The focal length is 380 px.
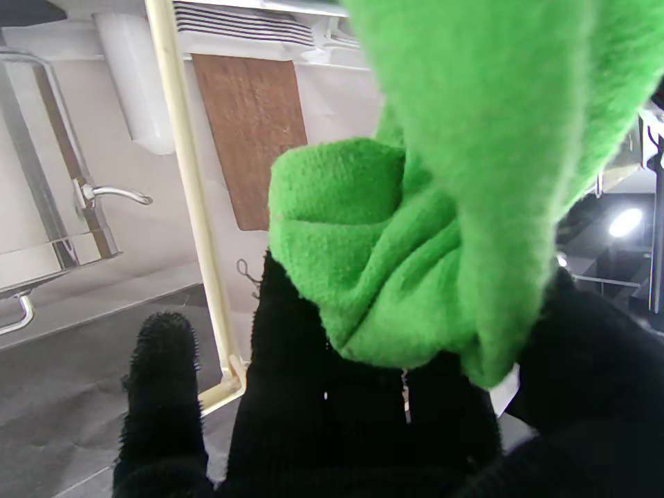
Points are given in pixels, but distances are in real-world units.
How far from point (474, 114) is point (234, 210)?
515 millimetres

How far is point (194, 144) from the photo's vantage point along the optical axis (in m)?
0.270

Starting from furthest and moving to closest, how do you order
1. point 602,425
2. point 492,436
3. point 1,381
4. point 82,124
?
point 82,124, point 1,381, point 492,436, point 602,425

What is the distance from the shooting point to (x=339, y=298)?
3.58 inches

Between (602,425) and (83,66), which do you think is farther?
(83,66)

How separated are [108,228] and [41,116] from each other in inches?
5.20

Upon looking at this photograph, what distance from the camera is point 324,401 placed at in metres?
0.097

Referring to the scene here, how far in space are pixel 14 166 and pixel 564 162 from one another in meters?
0.511

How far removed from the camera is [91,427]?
1.457ft

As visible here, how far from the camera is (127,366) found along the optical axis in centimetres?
46.3

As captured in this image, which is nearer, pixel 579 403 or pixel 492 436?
pixel 579 403

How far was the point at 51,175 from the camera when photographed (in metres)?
0.427

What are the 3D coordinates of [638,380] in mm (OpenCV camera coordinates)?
(50, 21, 57)

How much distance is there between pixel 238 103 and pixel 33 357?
0.392m

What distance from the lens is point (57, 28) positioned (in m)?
0.431

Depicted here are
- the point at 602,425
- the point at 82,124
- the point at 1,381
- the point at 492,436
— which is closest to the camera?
the point at 602,425

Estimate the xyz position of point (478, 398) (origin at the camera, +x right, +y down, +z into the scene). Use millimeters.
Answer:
(37, 38, 92)

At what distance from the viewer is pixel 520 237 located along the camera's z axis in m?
0.066

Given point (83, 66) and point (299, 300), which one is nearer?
point (299, 300)

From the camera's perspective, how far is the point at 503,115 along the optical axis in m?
0.057

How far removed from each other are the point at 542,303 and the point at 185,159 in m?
0.253

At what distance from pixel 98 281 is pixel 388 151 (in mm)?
460

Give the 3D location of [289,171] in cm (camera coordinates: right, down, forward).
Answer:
(-1.0, -1.9, 9.2)
